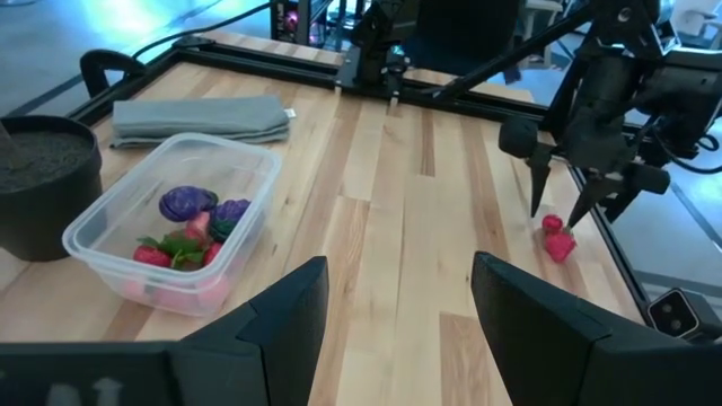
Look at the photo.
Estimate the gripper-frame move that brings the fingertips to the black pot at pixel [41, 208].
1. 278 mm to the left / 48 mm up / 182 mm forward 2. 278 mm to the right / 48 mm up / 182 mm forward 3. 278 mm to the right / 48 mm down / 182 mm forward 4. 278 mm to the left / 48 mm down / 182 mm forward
4.
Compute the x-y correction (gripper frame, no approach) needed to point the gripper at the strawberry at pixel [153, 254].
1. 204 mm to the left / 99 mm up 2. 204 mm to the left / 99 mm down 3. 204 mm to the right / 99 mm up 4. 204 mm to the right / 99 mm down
2.
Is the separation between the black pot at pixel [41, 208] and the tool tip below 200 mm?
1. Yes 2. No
2.
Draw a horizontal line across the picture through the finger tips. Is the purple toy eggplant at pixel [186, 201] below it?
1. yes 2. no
2.
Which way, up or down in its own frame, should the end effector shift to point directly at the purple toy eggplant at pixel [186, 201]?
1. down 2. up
1.
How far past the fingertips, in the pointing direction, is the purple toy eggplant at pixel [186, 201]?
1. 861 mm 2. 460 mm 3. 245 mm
3.
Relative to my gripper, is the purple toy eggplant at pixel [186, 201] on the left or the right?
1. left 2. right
1.
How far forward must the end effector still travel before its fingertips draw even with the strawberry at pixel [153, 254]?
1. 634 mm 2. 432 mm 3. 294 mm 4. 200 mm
4.
